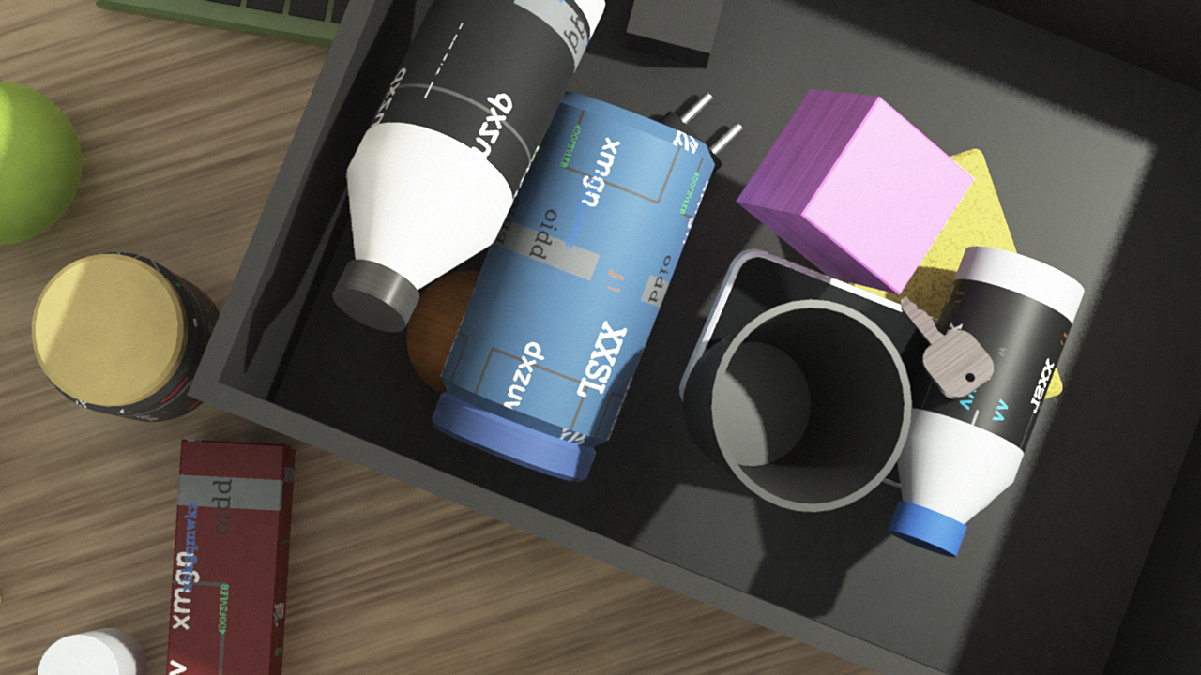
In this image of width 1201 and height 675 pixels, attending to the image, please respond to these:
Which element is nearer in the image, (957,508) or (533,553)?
(957,508)

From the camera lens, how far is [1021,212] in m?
1.122

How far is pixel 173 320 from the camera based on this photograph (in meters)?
1.005

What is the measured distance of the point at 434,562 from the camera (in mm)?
1113

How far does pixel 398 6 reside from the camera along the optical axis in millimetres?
1021

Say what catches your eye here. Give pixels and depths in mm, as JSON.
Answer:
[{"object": "key", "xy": [950, 355], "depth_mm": 1021}, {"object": "cup", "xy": [801, 405], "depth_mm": 1043}]

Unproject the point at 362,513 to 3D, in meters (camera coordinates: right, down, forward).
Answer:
(-0.105, 0.078, 1.115)

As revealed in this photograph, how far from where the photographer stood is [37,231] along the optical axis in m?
1.087

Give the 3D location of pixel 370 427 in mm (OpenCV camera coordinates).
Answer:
(-102, 40, 1114)

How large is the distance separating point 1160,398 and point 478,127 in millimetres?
353

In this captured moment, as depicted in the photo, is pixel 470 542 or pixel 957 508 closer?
pixel 957 508

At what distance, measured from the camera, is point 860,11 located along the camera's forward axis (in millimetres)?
1129

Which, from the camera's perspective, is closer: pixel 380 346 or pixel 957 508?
pixel 957 508

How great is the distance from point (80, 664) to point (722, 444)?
0.289 meters

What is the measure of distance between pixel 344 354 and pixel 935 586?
11.01 inches

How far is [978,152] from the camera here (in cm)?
109.4

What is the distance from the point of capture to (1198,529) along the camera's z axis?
40.83 inches

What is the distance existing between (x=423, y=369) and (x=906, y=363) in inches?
8.03
